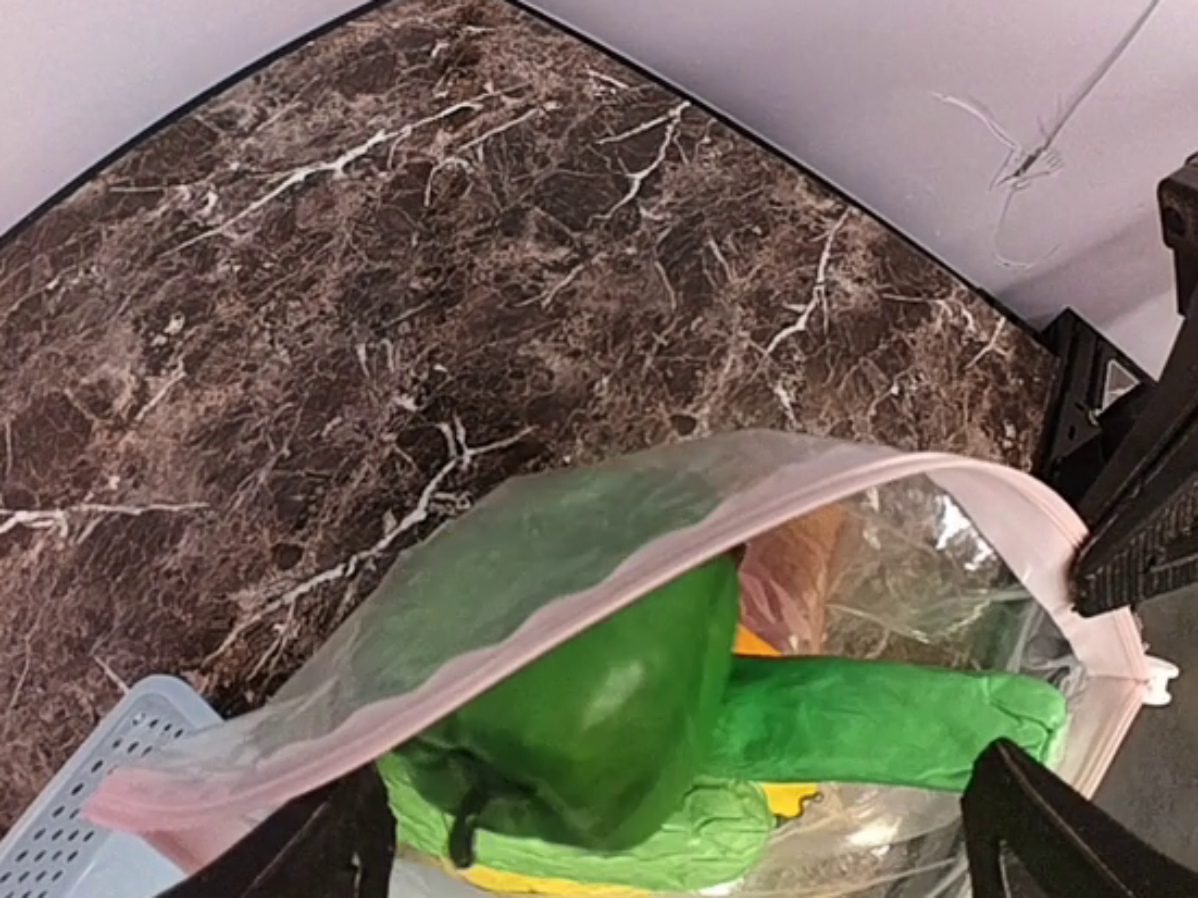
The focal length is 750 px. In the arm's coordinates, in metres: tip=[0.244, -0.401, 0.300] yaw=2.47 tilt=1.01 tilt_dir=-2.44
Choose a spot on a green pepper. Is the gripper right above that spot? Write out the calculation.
Green pepper: at (579, 755)
Where the gripper would land: (623, 802)
Error right in the image ≈ -0.010 m
Error up in the image ≈ 0.008 m
Image right, in the arm's axes = (cos(yaw), sin(yaw)) = (cos(2.47), sin(2.47)) = (-0.783, 0.622)
Image up, in the arm's axes = (-sin(yaw), cos(yaw)) = (-0.622, -0.783)
Move = error right × image right + error up × image up = -0.010 × (-0.783, 0.622) + 0.008 × (-0.622, -0.783) = (0.003, -0.012) m
Goal = tip + move = (0.244, -0.401) + (0.003, -0.012) = (0.247, -0.413) m
Distance to move = √(0.003² + (-0.012)²) = 0.012 m
Lined up (within 0.02 m)? 0.012 < 0.02, so yes
